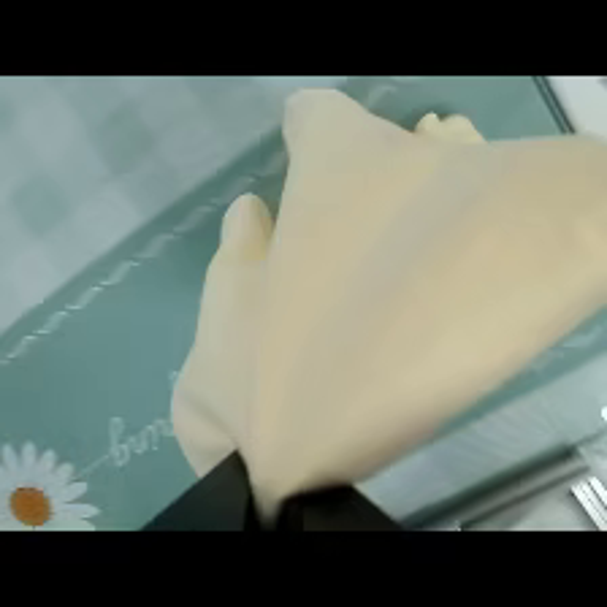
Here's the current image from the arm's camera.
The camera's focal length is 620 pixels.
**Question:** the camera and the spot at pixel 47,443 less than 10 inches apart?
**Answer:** no

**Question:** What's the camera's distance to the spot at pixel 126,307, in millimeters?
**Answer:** 503 millimeters

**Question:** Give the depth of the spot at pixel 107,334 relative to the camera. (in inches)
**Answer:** 20.2 inches

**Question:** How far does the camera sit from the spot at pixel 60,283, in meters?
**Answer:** 0.510 meters

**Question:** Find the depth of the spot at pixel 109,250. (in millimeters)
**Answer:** 496 millimeters

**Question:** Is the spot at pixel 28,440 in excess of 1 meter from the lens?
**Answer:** no

